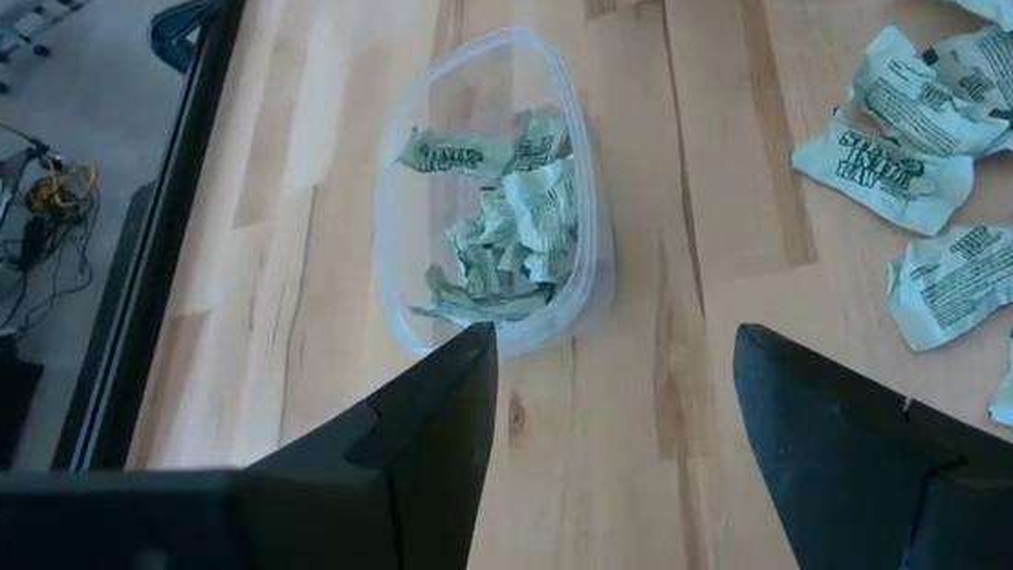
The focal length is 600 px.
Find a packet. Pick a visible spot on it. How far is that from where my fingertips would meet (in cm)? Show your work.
Where the fingertips would meet: at (619, 352), depth ~ 11.0 cm
Packet: at (984, 266), depth ~ 18.1 cm
Ahead = object depth - fingertip depth = 18.1 - 11.0 = 7.1 cm
Right of the fingertips ~ 11.9 cm
Down from the fingertips ~ -1.3 cm
Total distance = sqrt(ahead**2 + right**2 + down**2) = sqrt(7.1**2 + 11.9**2 + (-1.3)**2) = 13.9 cm
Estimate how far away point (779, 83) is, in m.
0.24
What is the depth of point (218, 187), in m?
0.41
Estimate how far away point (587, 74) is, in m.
0.29
